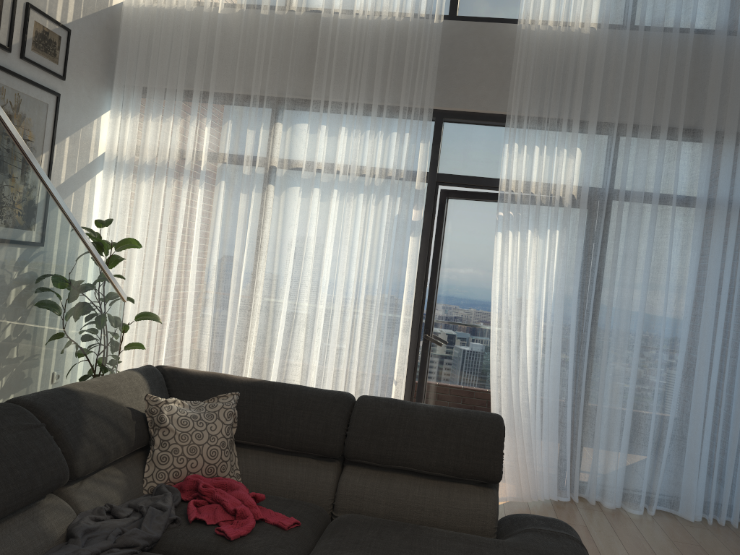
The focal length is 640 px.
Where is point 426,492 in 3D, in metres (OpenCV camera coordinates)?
(0.22, 0.85, 2.54)

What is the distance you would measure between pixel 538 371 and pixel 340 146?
203 cm

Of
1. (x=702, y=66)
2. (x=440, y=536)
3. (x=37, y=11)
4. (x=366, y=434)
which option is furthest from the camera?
(x=702, y=66)

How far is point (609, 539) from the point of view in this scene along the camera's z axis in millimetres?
3537

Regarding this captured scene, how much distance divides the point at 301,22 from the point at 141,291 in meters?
2.20

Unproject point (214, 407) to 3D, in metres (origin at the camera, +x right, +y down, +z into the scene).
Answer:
(-0.64, 0.53, 2.63)

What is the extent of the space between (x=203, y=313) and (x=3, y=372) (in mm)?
2332

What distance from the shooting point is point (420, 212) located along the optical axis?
4254mm

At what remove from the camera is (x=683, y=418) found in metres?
4.07

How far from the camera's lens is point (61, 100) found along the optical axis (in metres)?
4.16

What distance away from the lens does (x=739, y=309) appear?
13.3 feet

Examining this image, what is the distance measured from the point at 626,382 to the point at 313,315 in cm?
207

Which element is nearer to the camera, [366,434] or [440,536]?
[440,536]

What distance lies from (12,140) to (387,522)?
1.87m

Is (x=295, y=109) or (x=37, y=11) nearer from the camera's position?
(x=37, y=11)

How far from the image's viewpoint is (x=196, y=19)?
15.1 ft

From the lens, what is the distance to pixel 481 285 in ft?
15.1

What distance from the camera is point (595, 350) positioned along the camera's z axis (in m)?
4.17

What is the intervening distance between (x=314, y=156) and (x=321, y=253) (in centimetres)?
67

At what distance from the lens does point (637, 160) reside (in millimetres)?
4048

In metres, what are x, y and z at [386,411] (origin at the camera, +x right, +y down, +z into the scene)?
(0.07, 0.57, 2.72)

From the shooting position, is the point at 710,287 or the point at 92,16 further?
the point at 92,16

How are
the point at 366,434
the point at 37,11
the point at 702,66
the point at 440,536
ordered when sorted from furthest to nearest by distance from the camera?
the point at 702,66, the point at 37,11, the point at 366,434, the point at 440,536
